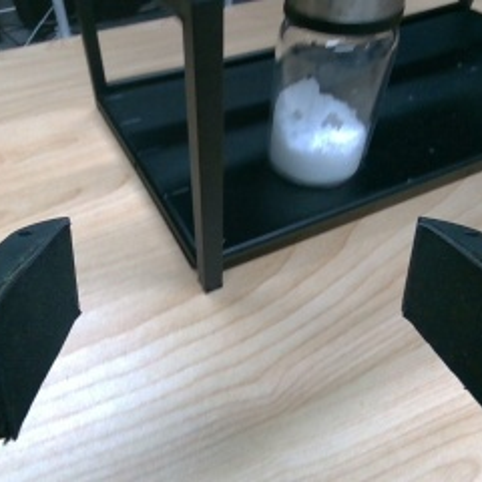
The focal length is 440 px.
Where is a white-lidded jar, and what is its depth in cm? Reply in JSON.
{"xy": [338, 41], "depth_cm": 19.4}
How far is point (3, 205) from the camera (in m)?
0.271
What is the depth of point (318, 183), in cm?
25.2
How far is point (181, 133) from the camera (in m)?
0.297
